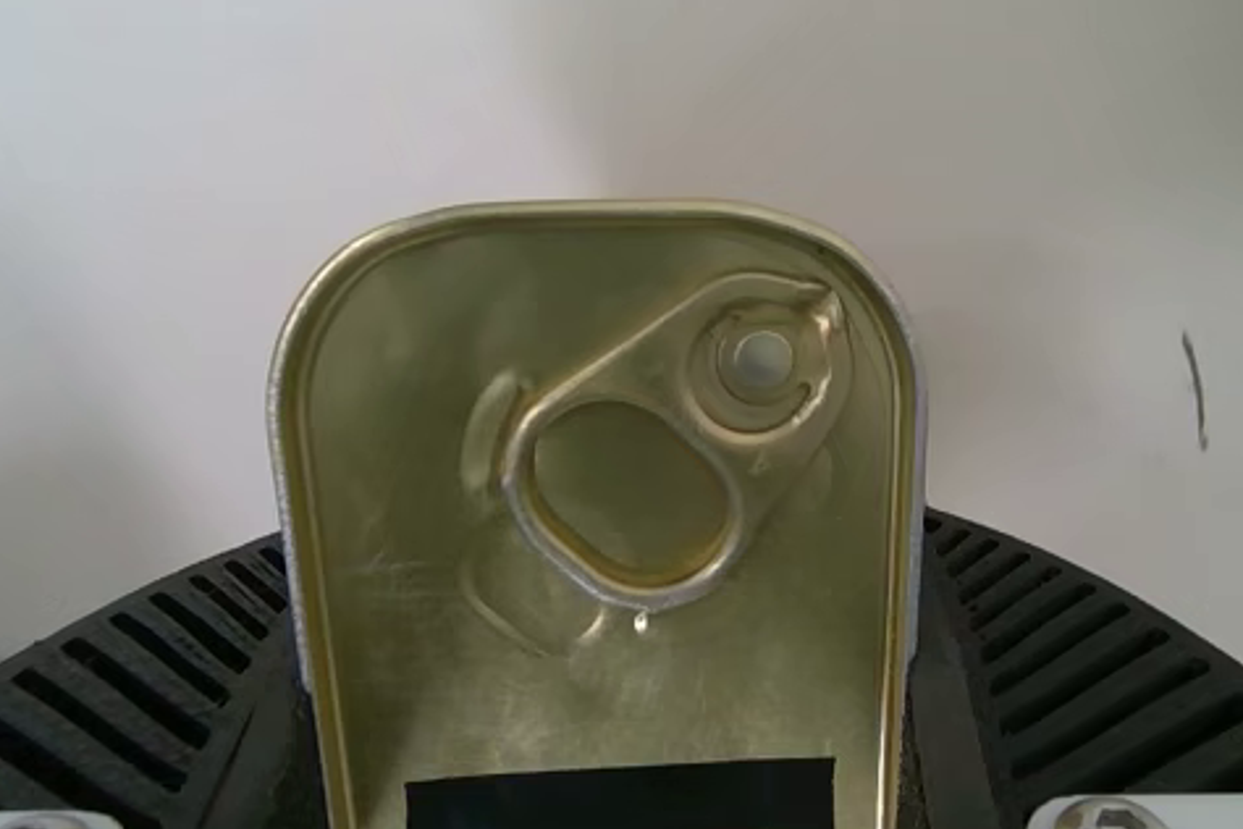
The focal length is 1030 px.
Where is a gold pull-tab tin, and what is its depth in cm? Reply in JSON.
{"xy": [596, 444], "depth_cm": 8.7}
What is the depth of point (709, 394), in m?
0.09
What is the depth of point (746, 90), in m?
0.18
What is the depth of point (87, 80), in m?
0.18
